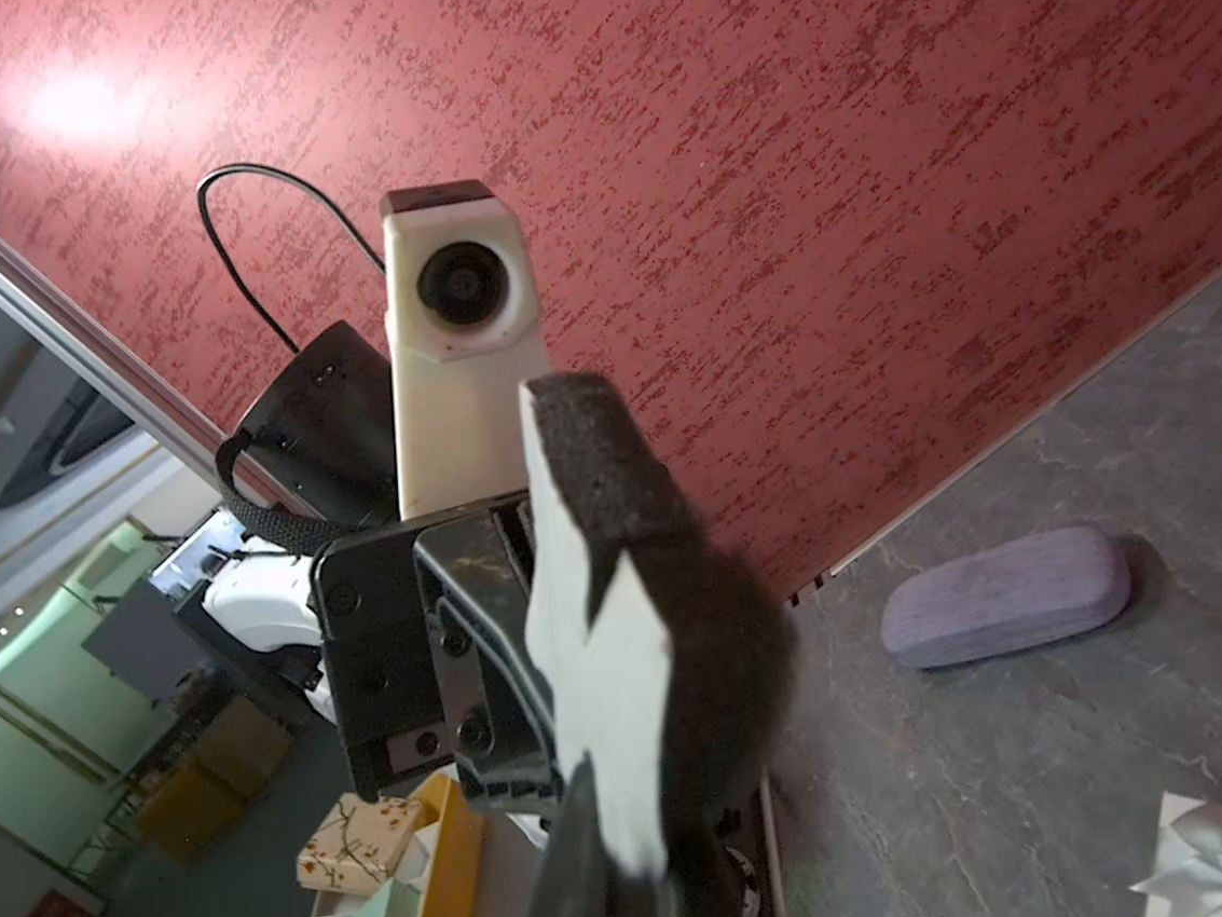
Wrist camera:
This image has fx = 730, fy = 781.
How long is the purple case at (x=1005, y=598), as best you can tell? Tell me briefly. My estimate is 6.1 inches.
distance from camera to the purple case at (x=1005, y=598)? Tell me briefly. The depth is 17.8 inches.
